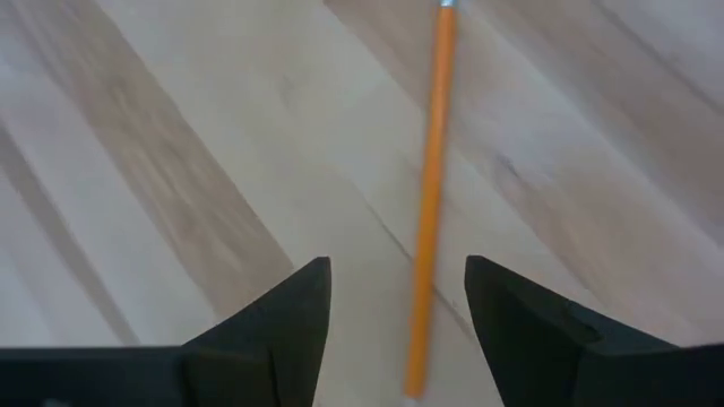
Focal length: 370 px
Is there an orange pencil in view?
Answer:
Yep
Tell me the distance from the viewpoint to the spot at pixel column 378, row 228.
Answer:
15.8 centimetres
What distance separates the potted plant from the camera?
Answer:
Not in this picture
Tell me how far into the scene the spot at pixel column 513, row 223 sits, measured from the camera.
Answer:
14.6 centimetres
